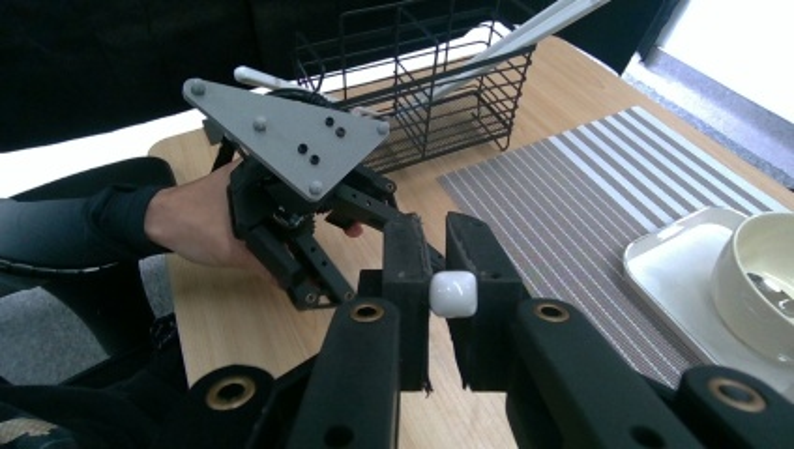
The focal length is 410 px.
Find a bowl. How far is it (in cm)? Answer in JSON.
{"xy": [751, 304], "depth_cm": 28.0}
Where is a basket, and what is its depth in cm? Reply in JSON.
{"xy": [459, 107], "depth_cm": 50.8}
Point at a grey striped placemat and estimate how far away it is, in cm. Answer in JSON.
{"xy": [573, 193], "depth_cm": 42.1}
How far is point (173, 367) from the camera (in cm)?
42.5
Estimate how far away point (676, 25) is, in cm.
157.9
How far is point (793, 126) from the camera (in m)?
1.338
